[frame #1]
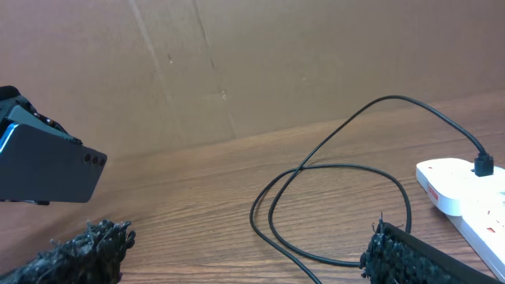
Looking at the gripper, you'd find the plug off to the right in this shot.
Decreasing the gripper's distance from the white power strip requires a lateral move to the right.
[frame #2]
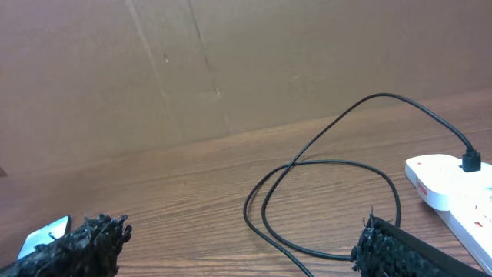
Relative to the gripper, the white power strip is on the right.
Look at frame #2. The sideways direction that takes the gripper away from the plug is left.
